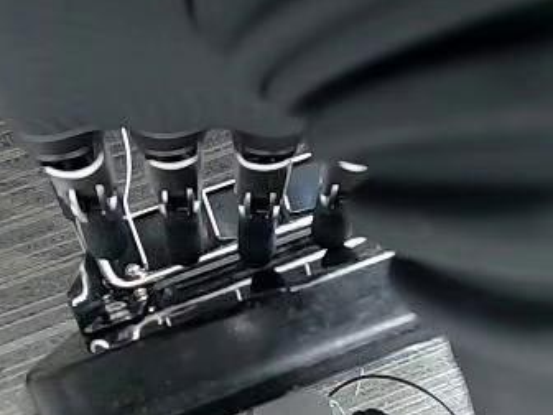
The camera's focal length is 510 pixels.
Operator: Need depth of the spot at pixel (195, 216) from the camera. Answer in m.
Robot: 0.176
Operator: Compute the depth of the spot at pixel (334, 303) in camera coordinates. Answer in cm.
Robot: 15.1
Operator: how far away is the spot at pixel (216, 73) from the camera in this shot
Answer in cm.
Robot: 7.3
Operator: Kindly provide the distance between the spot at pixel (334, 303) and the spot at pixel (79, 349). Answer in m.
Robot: 0.078
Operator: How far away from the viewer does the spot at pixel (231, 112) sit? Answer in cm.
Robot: 7.9
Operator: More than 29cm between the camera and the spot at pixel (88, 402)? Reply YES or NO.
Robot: NO
